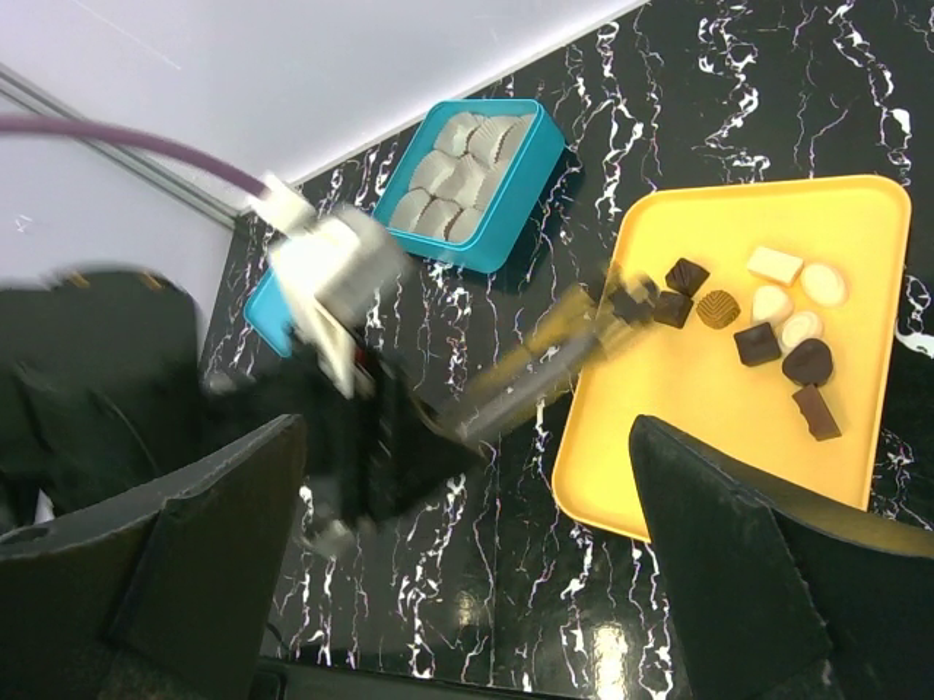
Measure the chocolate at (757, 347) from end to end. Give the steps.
Physical span ≈ 2.8 cm
Endpoints: (751, 328), (763, 364)
Span in pixels = sqrt((763 - 751)^2 + (364 - 328)^2) = 38 px
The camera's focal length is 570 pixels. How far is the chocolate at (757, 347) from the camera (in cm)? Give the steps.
Depth = focal length * physical span / span in pixels = 570 * 2.8 / 38 = 42.0 cm
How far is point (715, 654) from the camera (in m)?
0.10
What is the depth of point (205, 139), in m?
0.92
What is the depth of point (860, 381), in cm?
38.8
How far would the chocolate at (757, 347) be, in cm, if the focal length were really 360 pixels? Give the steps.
Depth = focal length * physical span / span in pixels = 360 * 2.8 / 38 = 26.5 cm
